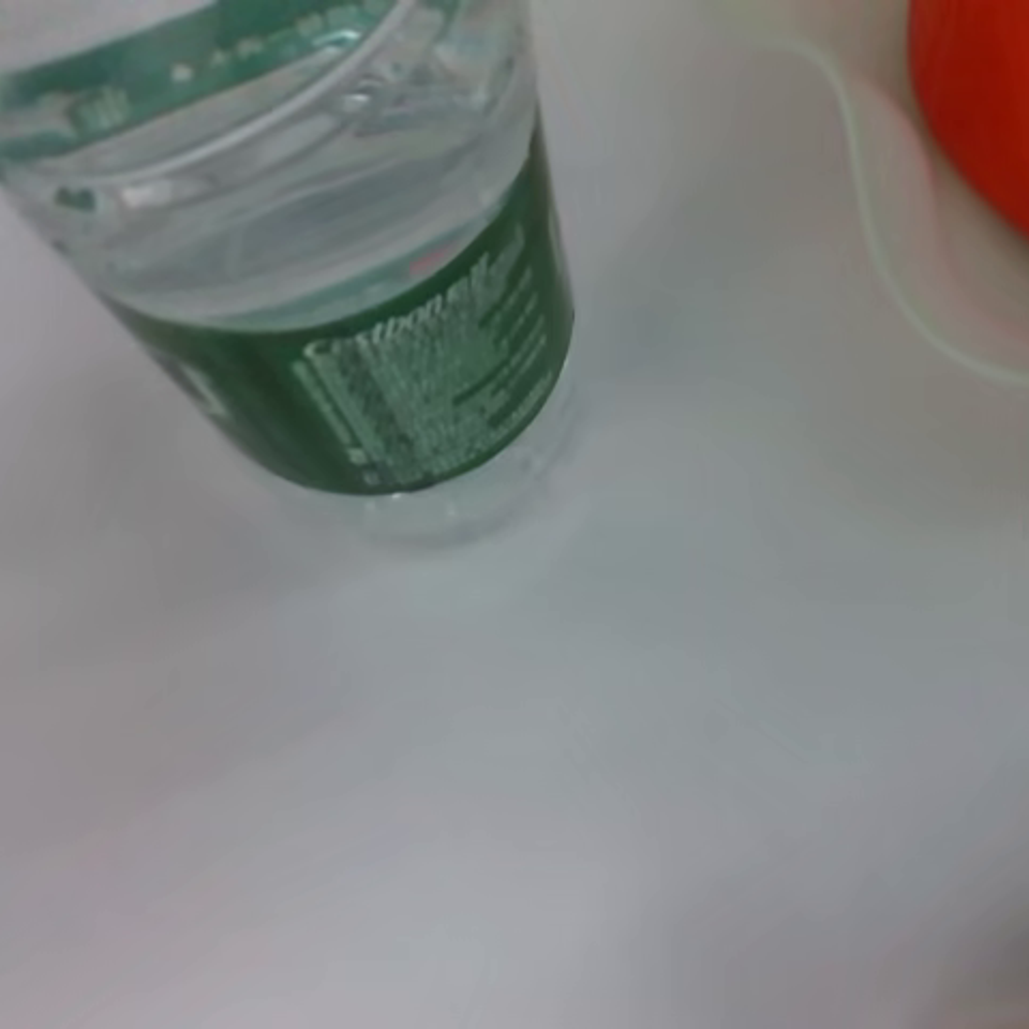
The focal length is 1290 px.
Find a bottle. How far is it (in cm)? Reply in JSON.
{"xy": [344, 239], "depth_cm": 13.8}
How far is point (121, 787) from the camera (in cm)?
20.8
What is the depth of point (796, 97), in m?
0.253
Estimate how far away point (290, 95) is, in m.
0.122
